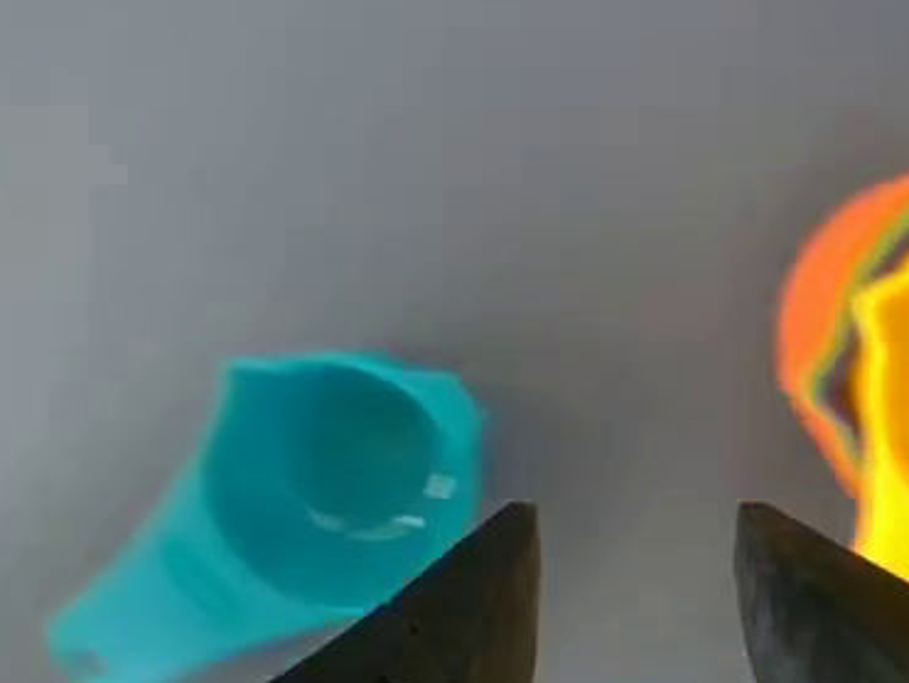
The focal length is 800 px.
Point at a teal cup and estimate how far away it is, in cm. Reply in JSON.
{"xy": [318, 504], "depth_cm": 20.5}
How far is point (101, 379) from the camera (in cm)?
21.0
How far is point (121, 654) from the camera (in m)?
0.201
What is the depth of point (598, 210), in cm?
19.9
